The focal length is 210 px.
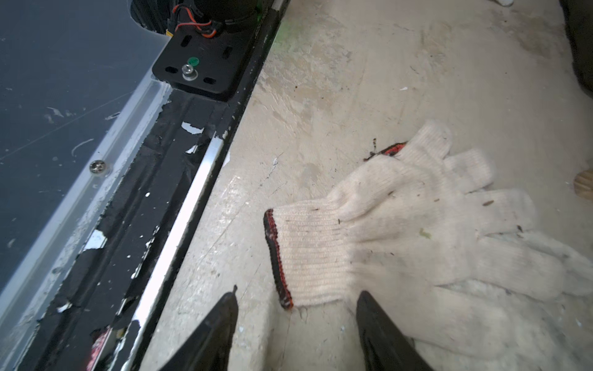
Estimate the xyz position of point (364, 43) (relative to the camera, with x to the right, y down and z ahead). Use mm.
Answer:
(76, -146, 230)

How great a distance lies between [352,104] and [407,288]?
15.2cm

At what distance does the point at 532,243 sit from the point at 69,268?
13.41 inches

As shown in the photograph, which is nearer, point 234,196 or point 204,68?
point 234,196

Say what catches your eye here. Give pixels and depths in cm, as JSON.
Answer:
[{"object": "dark-trimmed glove", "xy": [368, 240], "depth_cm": 15.6}]

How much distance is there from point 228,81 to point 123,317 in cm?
17.9

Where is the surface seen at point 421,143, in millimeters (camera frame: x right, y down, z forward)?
(105, -32, 174)

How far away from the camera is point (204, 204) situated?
15.8 centimetres

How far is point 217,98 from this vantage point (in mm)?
186

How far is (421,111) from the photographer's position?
0.204m

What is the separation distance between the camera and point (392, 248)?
0.507 feet

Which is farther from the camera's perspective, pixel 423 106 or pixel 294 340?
pixel 423 106

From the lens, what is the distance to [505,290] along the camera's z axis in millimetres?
154

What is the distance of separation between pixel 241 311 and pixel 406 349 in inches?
4.13

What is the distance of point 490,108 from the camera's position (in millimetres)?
212

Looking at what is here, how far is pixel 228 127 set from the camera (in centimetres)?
18.0

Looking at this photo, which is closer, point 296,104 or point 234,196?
point 234,196

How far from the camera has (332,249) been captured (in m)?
0.153
